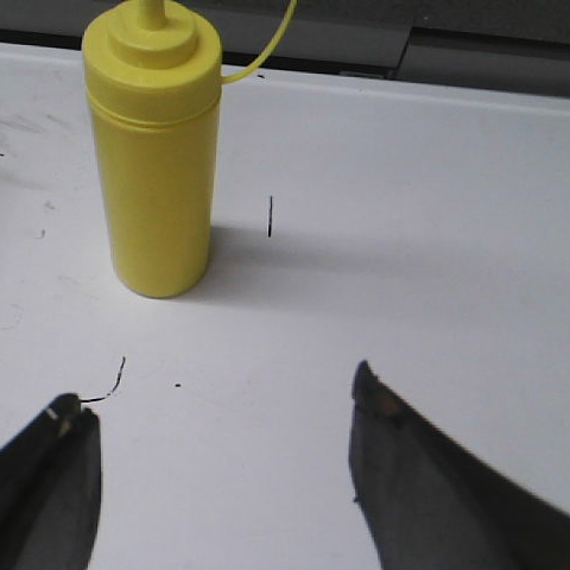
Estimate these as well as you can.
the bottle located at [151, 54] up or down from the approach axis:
up
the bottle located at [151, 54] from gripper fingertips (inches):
6.8
